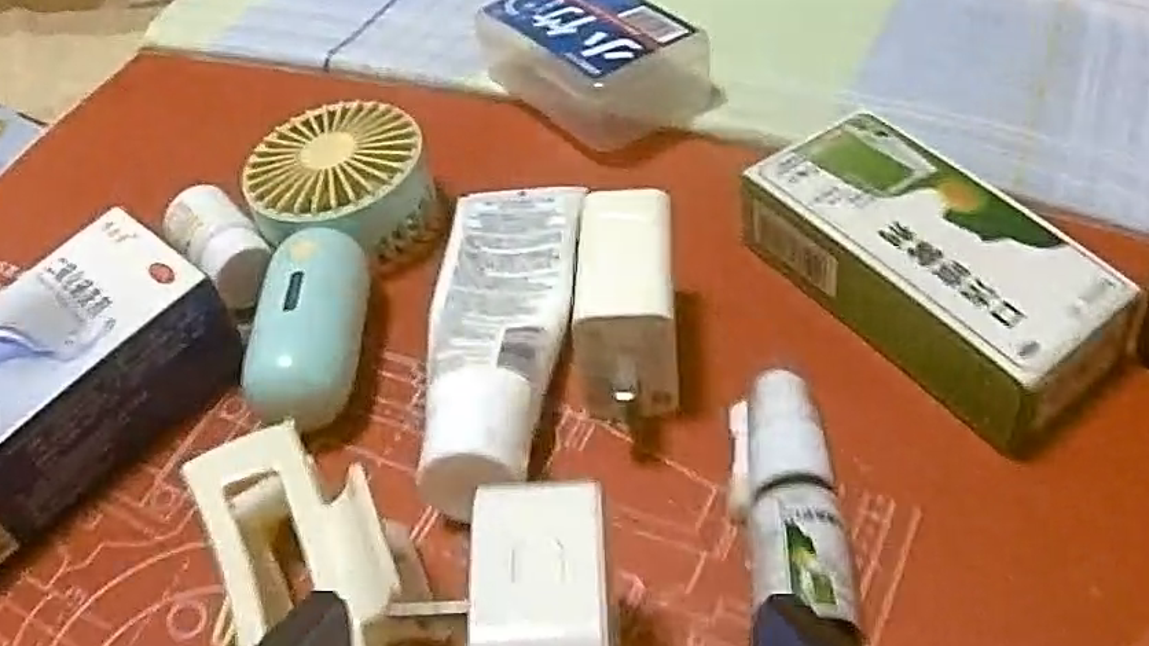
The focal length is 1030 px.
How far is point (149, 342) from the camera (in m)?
0.288
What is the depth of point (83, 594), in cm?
27.1
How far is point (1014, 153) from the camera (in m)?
0.334
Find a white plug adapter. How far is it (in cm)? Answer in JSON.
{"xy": [624, 252], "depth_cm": 27.3}
